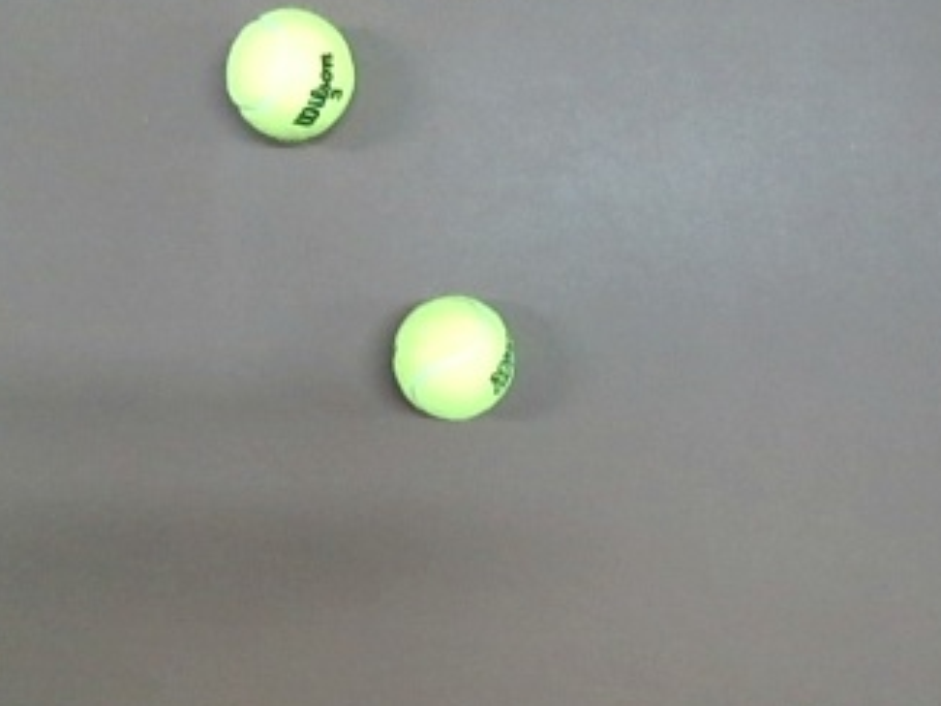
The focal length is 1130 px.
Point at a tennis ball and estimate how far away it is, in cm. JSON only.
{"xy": [451, 358], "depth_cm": 59.7}
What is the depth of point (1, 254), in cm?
63.7
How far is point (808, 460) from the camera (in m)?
0.676
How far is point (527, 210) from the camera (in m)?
0.654
